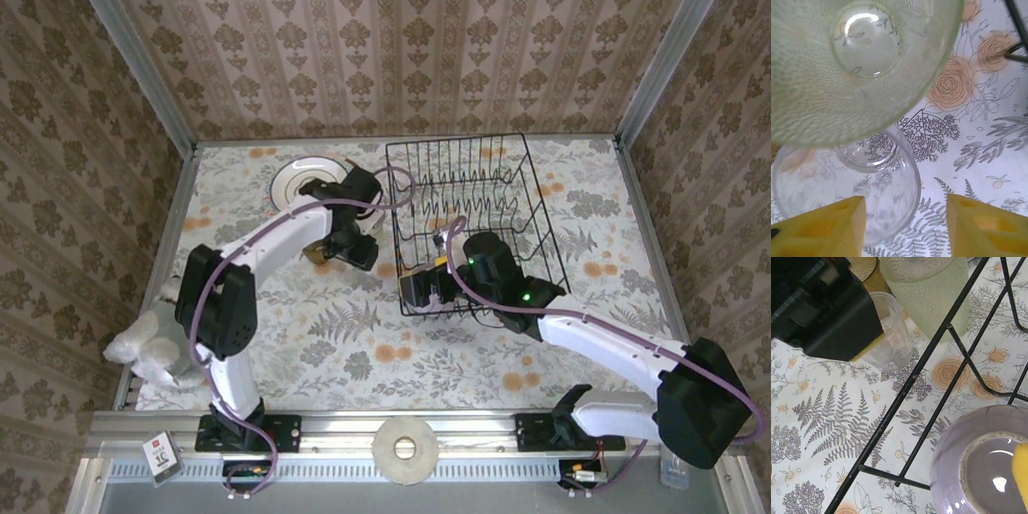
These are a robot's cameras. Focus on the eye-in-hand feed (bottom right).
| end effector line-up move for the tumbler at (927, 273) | right: 1 inch; up: 2 inches |
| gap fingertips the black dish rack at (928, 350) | 3 inches |
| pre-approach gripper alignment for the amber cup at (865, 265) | left: 1 inch; up: 2 inches |
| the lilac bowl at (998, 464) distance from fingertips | 3 inches |
